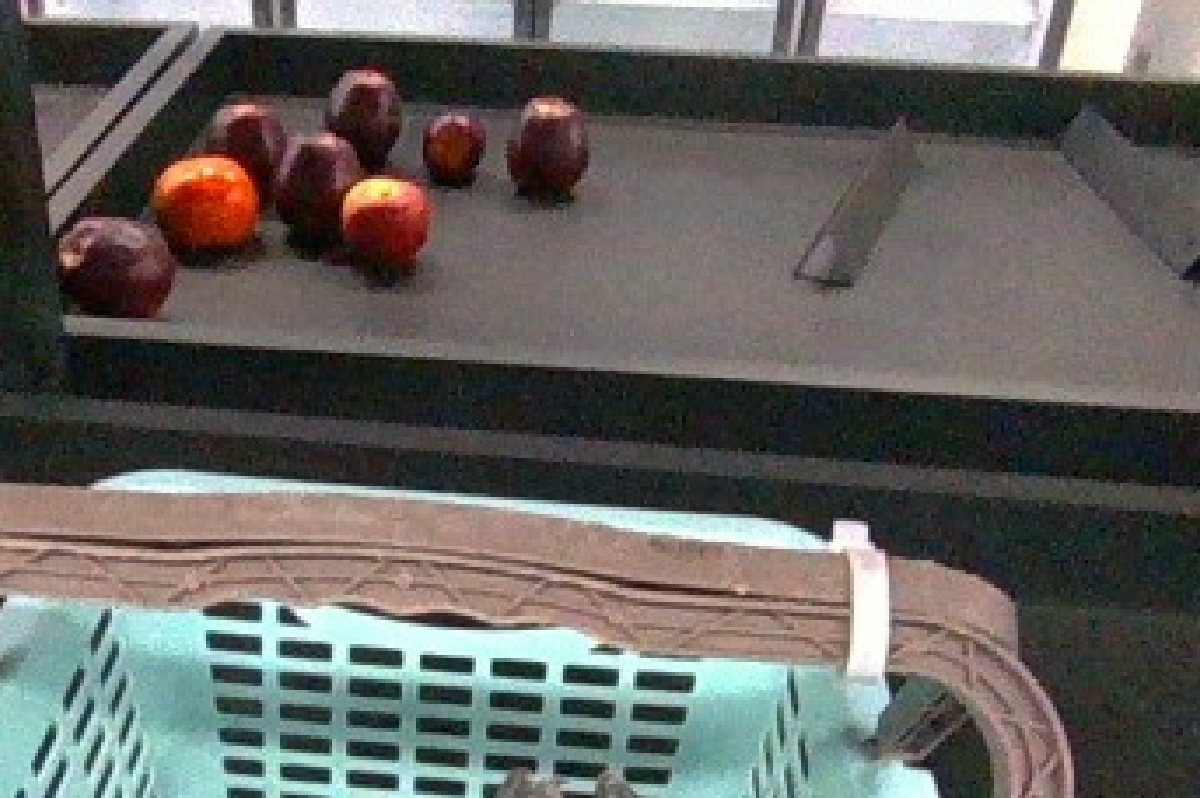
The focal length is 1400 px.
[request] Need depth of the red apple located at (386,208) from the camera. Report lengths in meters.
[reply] Estimated at 1.140 m.
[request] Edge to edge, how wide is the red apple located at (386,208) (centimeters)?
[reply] Around 6.9 cm across.
